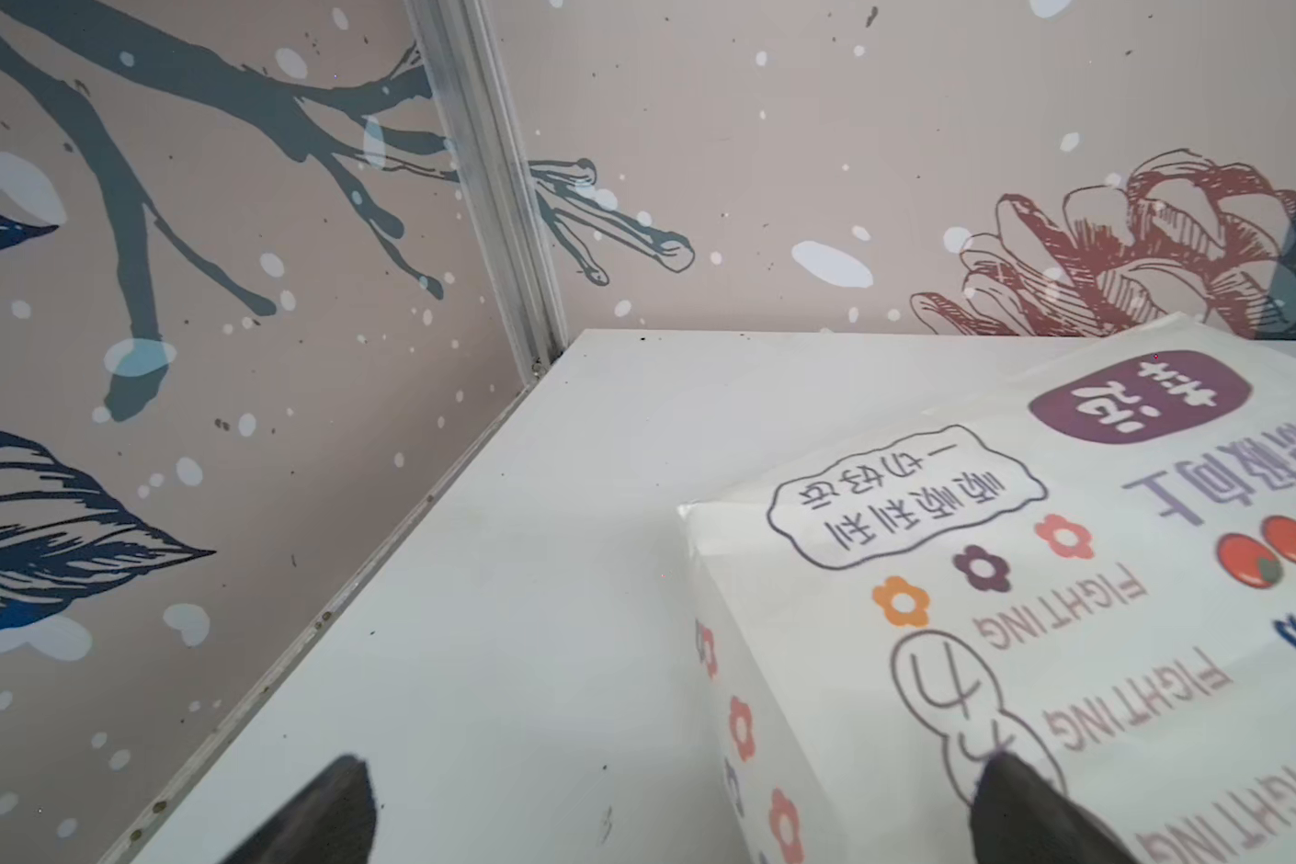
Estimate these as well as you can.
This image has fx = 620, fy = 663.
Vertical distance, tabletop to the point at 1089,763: 10.8 cm.
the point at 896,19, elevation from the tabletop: 19.8 cm.
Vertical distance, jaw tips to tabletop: 14.6 cm.
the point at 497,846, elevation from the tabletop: 0.0 cm.
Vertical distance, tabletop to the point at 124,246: 18.0 cm.
